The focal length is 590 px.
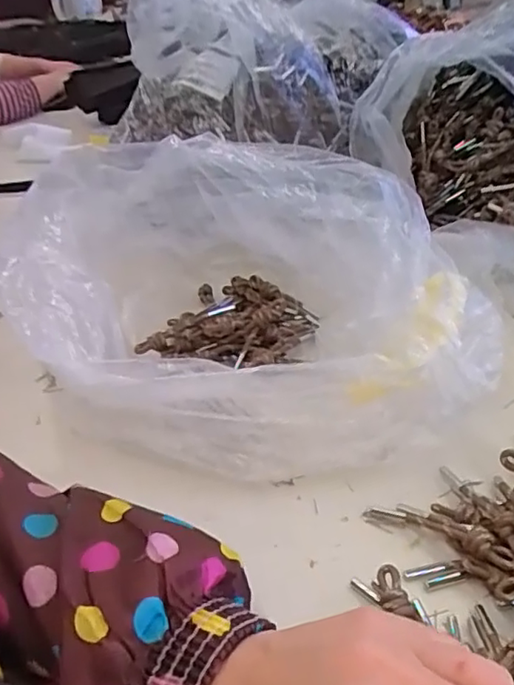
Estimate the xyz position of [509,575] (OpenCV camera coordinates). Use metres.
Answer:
(0.137, 0.126, 0.311)

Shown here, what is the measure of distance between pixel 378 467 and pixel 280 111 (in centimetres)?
44.4

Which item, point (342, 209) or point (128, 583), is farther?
point (342, 209)

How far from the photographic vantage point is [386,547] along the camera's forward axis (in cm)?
35.9

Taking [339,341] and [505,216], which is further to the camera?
[505,216]

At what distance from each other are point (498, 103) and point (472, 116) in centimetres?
3.0

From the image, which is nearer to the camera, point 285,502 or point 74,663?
point 74,663

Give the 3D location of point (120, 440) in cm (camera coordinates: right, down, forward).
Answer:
(-10.2, 7.3, 44.4)

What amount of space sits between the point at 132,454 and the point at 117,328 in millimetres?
105

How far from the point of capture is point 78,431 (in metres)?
0.465

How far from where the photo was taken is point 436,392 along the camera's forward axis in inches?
14.79

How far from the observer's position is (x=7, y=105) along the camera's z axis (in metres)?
1.519

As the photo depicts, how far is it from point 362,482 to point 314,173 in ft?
0.816

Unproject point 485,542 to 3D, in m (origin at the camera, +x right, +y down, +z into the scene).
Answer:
(0.128, 0.112, 0.324)

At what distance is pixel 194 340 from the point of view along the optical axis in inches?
20.91

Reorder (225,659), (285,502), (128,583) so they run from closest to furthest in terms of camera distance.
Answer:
(225,659)
(128,583)
(285,502)

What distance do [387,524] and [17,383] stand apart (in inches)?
13.63

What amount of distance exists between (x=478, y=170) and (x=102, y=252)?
414mm

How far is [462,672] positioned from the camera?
0.622 ft

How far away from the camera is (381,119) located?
0.544m

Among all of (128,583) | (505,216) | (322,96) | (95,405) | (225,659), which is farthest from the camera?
(322,96)

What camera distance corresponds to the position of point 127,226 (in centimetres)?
58.5

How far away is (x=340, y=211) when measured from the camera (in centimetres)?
48.3
